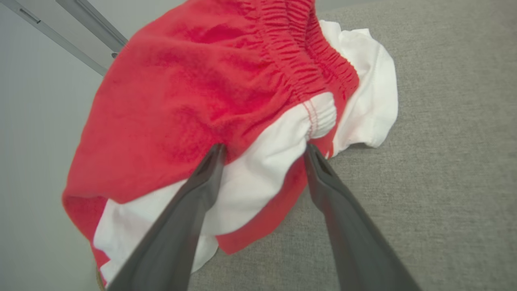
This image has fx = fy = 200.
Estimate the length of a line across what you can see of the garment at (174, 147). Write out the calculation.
Actual size ≈ 22.9 cm
Opposite edges: (65, 210), (370, 35)
Apparent size = √((370 − 65)² + (210 − 35)²) = 352 px
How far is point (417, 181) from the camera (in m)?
0.11
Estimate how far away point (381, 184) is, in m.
0.12
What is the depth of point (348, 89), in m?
0.13
